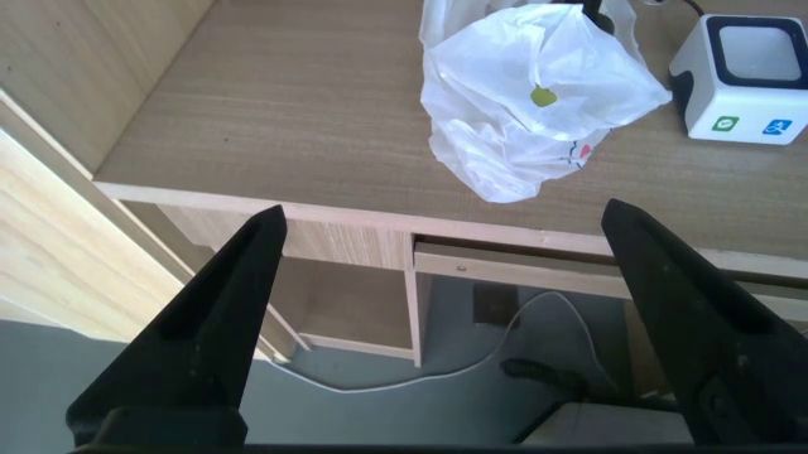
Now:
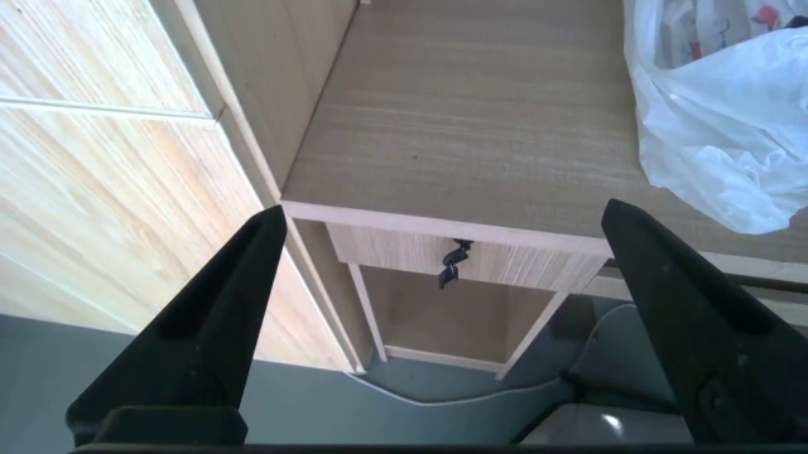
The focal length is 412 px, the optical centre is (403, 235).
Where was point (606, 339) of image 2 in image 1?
[526, 327]
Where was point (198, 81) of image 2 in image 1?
out of view
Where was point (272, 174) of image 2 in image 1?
[73, 156]
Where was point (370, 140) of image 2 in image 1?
[190, 125]
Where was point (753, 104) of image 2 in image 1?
[489, 78]
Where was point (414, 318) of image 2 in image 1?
[331, 306]
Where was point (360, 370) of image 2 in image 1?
[281, 358]
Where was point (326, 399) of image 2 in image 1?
[248, 386]
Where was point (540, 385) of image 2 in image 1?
[458, 371]
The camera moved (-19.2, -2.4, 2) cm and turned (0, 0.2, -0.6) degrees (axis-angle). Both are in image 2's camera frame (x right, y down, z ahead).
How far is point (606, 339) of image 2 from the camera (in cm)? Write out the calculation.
Match in image 1: (526, 327)
Lens distortion: small
Without the rotation = (526, 327) rotated by (0, -0.2, 0.6) degrees = (523, 328)
Disparity in x = 523 - 606 = -83 px
Pixels from centre = 523 - 403 = 120 px
Depth = (focal length * move right - pixels from centre * move ahead) / disparity = (412 * (-19.2) - 120 * 2) / (-83) = (-7910.4 - 240) / (-83) = -8150.4 / (-83) = 98.2 cm
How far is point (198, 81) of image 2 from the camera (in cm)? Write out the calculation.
Match in image 1: out of view, so can't triangulate
Estimated depth ≈ 25.7 cm
